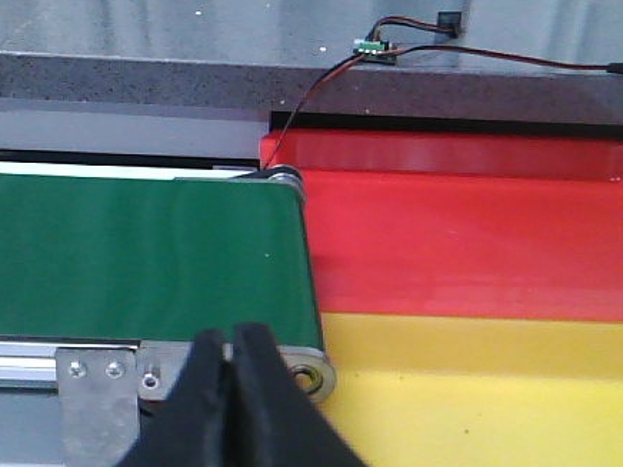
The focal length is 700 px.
Q: lateral offset of the red tray located at <427, 224> from the gripper fingers? (Unit: inches) Answer in JSON. Positive means right.
A: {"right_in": 5.7}
Q: lateral offset of the yellow tray located at <533, 434> from the gripper fingers? (Unit: inches) Answer in JSON. Use signs: + is right.
A: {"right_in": 5.6}
Q: How far up or down in the gripper frame must the TCP shift to be aligned with the yellow tray located at <533, 434>? (Unit: inches) Answer in JSON. Positive means up.
A: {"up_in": -6.2}
Q: How far from the camera would you say the red tray located at <427, 224> is? (Unit: inches) Answer in JSON.
A: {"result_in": 20.6}
